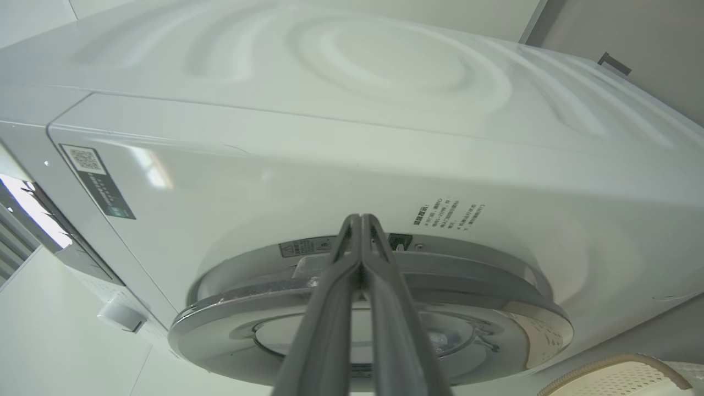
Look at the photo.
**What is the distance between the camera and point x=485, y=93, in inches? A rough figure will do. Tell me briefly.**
It's 9 inches away.

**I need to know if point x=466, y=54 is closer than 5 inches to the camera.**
No

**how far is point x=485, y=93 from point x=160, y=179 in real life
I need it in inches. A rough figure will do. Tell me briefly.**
About 10 inches, straight-line.

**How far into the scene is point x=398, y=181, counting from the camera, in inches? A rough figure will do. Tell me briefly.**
6 inches from the camera.

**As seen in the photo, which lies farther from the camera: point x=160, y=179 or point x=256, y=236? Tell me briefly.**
point x=256, y=236

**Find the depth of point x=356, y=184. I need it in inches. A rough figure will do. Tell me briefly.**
6 inches, roughly.

